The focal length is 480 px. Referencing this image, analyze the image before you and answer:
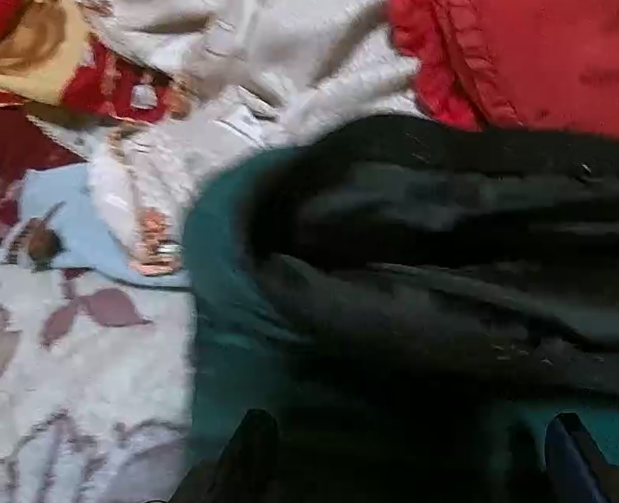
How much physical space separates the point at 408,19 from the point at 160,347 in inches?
12.12

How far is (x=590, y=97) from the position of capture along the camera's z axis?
0.31 meters

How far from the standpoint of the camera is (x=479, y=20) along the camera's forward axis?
12.12 inches

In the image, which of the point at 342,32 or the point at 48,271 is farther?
the point at 342,32

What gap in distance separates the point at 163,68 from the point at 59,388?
29.6 cm

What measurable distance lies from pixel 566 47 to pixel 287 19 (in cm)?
21.6

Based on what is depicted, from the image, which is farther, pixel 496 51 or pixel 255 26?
pixel 255 26

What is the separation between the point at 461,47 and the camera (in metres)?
0.32

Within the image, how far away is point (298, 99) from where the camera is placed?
38.6 cm

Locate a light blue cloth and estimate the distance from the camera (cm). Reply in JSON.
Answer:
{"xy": [83, 230], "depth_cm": 30.1}

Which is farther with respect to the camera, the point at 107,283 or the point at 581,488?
the point at 107,283

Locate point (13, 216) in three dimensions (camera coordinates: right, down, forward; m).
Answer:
(-0.268, -0.038, 0.371)

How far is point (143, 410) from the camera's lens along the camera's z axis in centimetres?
22.0

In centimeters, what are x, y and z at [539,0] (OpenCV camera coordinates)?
(15.3, -18.8, 28.5)

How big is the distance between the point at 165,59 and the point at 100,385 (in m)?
0.30

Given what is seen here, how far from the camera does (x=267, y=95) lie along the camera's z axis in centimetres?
39.2

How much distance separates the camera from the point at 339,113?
388 millimetres

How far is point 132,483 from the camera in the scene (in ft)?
0.60

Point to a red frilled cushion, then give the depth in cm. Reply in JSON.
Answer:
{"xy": [603, 5], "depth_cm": 27.2}
